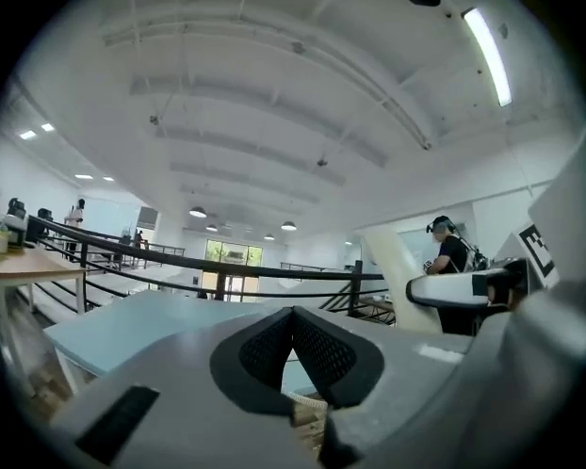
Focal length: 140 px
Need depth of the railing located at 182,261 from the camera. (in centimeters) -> 92.3 cm
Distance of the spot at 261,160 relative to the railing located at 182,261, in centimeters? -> 371.7 cm
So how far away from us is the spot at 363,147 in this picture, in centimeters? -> 291.2 cm
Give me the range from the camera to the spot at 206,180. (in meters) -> 4.610 m
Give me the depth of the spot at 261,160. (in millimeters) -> 3803 mm
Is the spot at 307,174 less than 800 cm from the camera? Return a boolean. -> True
